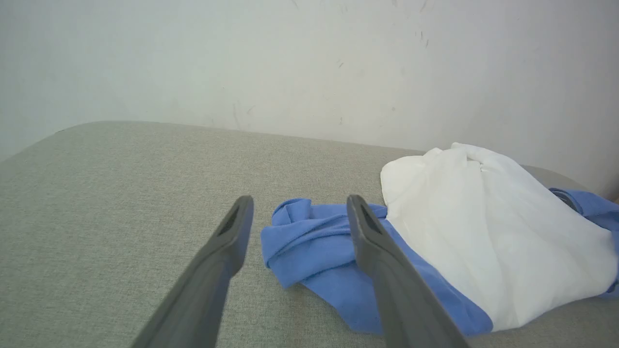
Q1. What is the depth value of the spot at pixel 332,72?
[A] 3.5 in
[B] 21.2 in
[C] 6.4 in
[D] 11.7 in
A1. B

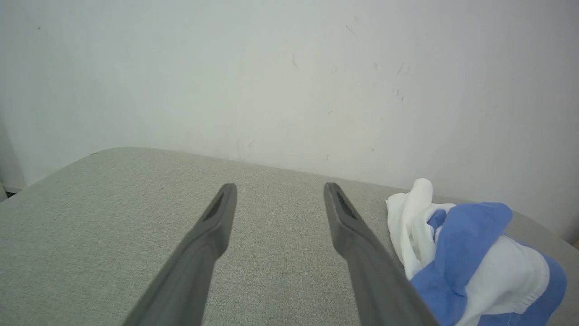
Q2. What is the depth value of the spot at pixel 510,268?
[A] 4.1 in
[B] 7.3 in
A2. B

